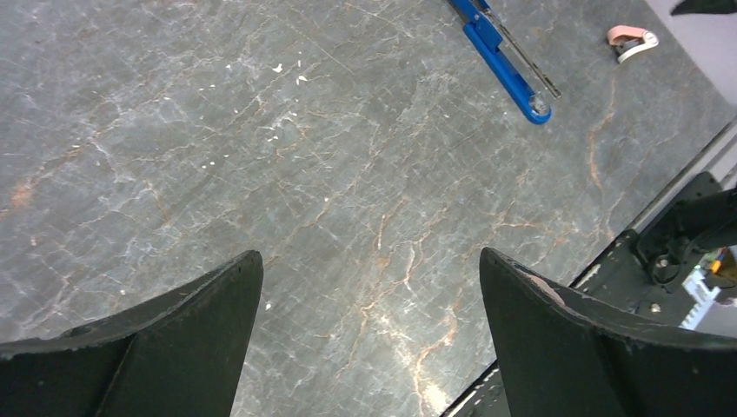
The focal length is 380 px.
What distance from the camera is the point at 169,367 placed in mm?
80

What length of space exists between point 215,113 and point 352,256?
7.06 inches

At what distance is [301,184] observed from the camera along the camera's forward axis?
0.343m

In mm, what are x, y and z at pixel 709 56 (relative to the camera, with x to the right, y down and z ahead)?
(529, -242, 588)

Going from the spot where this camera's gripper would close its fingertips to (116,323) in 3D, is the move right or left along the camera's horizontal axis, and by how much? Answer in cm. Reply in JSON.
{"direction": "left", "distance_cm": 5.3}

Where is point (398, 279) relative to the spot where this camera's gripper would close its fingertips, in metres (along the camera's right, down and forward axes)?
(0.024, 0.045, 0.195)

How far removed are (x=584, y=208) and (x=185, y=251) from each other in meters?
0.419

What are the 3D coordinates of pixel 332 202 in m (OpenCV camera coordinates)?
(-0.039, -0.006, 0.346)

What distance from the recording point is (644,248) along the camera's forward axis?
1.415 feet

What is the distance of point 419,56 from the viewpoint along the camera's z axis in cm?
42.7

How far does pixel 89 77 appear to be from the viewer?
315 millimetres

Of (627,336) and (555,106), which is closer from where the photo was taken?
(627,336)

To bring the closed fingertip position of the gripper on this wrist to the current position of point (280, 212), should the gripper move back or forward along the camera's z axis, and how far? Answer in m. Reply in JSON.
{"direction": "forward", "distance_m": 0.181}

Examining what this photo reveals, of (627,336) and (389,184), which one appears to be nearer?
(627,336)

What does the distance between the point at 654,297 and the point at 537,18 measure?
381mm

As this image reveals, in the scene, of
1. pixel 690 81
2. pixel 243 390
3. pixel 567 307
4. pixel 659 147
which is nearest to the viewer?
pixel 567 307

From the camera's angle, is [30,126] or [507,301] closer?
[507,301]

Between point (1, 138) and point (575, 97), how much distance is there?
58.8cm

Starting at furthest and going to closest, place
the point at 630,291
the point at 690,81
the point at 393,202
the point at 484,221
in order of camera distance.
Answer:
the point at 690,81, the point at 630,291, the point at 484,221, the point at 393,202

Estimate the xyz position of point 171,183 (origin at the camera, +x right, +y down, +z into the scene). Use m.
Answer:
(-0.169, -0.021, 0.311)

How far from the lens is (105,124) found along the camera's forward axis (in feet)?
1.012

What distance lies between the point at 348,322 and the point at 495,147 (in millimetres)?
251

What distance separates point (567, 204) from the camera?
0.427m

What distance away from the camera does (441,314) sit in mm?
346

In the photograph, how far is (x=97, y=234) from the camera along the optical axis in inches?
11.20

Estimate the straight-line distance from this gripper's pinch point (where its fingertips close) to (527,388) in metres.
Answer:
0.071

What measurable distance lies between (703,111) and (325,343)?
643 mm
